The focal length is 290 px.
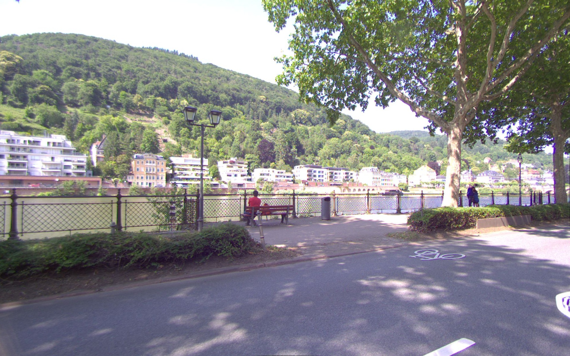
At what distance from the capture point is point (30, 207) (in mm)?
7422

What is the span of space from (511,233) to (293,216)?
810 centimetres

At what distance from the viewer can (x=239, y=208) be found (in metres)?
12.4

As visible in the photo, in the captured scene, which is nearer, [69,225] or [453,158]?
[69,225]

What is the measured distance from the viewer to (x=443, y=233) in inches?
366

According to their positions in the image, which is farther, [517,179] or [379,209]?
[517,179]

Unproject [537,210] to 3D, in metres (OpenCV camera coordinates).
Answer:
(11.78, 1.39, 13.77)

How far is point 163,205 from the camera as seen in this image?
10755 mm

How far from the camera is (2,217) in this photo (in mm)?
7218

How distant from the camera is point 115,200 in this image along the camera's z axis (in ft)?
27.6

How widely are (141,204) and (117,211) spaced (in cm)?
66

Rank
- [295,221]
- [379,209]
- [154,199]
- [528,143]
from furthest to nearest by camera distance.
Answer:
[528,143]
[379,209]
[295,221]
[154,199]

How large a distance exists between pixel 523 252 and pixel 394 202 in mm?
10414

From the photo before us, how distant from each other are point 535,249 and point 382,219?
5.94 m

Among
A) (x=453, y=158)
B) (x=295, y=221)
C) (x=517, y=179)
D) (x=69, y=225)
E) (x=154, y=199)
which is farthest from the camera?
(x=517, y=179)

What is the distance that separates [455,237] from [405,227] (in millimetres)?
1613

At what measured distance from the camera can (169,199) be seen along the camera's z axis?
1008cm

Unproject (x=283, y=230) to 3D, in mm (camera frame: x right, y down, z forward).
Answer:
(-123, 1553, 9417)

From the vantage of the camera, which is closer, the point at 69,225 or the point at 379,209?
the point at 69,225

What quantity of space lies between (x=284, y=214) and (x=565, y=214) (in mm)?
15292

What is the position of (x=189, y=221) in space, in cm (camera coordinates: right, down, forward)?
(-342, 138, 1030)

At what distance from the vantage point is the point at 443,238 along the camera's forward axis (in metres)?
8.56

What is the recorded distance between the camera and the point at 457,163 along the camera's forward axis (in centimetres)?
1379
